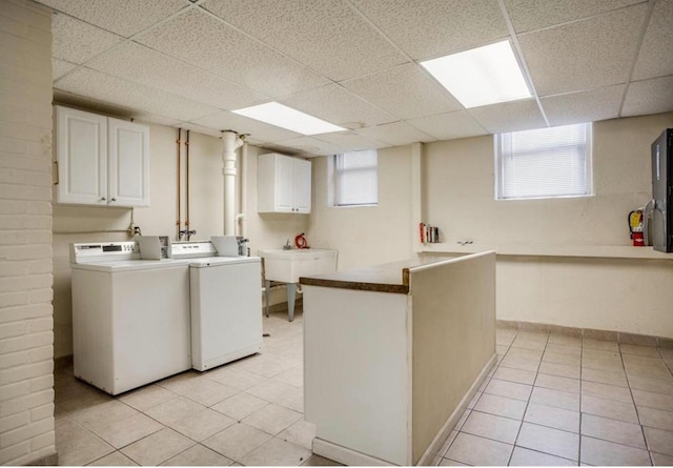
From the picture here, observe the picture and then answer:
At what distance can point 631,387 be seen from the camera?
2.96m

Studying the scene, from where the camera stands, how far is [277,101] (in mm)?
3584

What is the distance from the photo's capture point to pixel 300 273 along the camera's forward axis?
17.3ft

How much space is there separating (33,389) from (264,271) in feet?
11.7

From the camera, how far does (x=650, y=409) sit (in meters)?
2.59

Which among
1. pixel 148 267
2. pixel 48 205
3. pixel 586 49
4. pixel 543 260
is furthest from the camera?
pixel 543 260

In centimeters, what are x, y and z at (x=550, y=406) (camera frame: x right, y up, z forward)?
(153, -124, 267)

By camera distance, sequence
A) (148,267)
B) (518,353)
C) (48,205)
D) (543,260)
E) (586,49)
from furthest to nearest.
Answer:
(543,260) → (518,353) → (148,267) → (586,49) → (48,205)

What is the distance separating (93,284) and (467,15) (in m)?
3.31

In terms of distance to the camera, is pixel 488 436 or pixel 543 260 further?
pixel 543 260

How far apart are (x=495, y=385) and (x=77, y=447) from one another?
9.68ft

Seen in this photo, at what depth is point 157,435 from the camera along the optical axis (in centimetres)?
231

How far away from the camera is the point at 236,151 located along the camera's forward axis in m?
5.20

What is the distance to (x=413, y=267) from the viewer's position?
1822 millimetres

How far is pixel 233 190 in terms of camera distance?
4742 millimetres

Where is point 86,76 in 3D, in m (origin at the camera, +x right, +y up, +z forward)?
(-1.96, 1.24, 2.93)

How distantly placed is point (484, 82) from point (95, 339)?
383 cm

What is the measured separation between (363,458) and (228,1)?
252 centimetres

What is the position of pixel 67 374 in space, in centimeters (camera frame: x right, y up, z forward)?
(-240, -126, 332)

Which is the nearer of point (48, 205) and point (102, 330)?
point (48, 205)

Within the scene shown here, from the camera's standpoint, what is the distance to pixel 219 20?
86.6 inches

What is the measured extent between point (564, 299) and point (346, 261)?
9.96 feet
